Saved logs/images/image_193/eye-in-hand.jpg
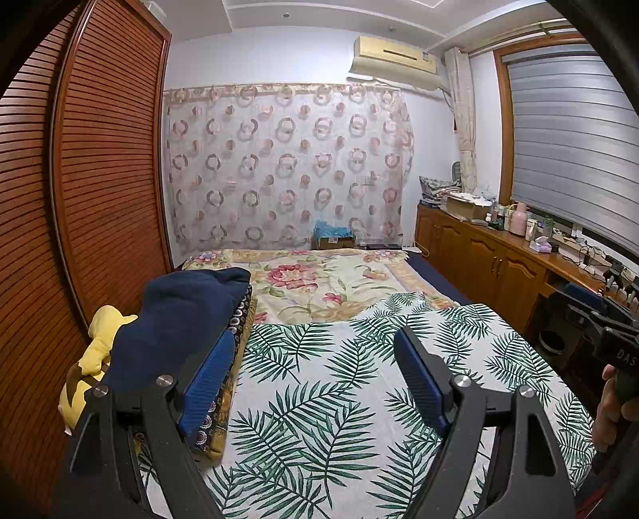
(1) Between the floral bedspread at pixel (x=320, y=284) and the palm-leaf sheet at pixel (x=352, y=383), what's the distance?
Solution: The distance is about 0.86 m.
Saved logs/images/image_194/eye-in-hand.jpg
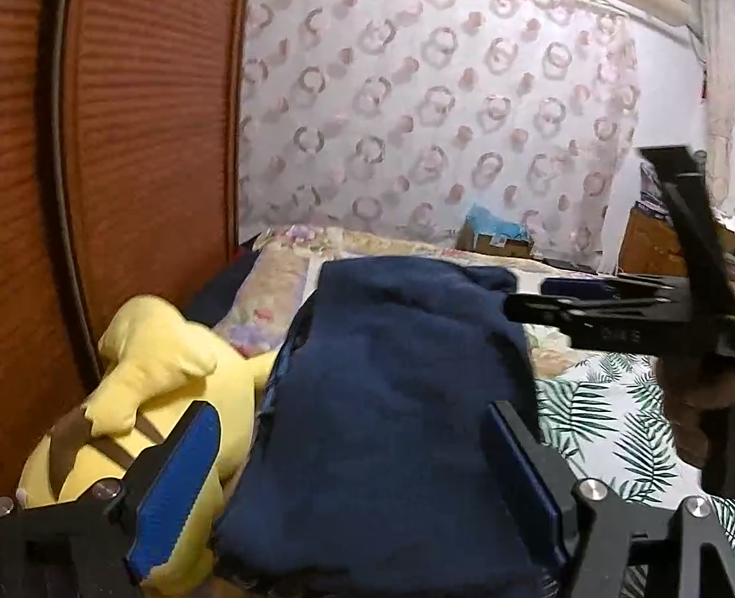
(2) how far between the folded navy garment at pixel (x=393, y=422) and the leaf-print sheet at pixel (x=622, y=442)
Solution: My estimate is 0.25 m.
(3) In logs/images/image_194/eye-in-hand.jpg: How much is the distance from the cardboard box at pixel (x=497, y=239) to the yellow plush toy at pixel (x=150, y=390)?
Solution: About 1.77 m, straight-line.
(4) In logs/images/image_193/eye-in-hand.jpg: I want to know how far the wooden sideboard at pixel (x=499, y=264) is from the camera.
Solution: I'd estimate 1.26 m.
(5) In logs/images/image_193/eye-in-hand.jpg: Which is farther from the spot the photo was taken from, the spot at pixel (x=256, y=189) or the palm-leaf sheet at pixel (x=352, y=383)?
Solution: The spot at pixel (x=256, y=189) lies farther out.
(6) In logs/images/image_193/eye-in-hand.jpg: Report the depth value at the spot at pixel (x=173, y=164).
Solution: The spot at pixel (x=173, y=164) sits about 1.73 m away.
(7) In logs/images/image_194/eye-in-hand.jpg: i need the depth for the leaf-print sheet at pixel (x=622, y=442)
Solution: Somewhere near 0.31 m.
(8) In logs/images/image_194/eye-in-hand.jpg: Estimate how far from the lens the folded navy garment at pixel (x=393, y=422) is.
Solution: 0.21 m.
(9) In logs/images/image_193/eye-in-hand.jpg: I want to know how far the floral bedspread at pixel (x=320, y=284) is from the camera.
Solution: That's 1.17 m.
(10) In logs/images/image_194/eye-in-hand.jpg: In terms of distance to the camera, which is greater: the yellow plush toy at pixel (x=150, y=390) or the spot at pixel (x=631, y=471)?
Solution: Probably the yellow plush toy at pixel (x=150, y=390).
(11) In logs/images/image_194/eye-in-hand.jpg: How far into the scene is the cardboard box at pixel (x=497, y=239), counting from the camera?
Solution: Around 1.89 m.
